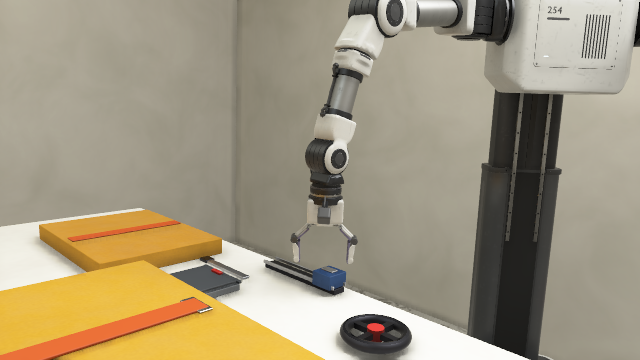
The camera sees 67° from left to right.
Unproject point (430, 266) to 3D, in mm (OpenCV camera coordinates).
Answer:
(582, 455, 2551)

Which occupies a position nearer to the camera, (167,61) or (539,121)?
(539,121)

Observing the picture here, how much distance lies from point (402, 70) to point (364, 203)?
78.4 cm

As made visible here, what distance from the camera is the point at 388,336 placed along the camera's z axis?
77.1 centimetres

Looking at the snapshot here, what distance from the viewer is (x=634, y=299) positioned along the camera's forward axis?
1.904m

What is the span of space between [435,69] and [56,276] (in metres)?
1.957

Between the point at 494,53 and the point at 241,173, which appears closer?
the point at 494,53

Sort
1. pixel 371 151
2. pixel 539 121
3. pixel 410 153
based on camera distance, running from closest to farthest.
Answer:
pixel 539 121
pixel 410 153
pixel 371 151

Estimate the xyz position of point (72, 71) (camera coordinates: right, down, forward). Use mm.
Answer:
(-1422, -623, 2785)

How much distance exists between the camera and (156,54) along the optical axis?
123.11 inches

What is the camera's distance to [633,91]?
1845 millimetres

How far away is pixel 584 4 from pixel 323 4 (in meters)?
1.950

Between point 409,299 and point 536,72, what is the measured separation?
1.727m

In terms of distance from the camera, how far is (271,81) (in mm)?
3316

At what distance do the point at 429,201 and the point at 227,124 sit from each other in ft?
5.671

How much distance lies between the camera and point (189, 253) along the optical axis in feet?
3.765

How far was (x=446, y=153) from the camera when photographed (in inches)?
95.52

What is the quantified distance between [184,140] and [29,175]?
0.976 m

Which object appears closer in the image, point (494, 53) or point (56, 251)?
point (56, 251)

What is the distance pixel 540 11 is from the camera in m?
1.182

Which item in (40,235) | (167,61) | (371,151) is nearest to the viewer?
(40,235)

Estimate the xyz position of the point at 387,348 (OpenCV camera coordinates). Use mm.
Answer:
(102, 256, 735)

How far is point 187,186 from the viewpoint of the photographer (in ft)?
11.226
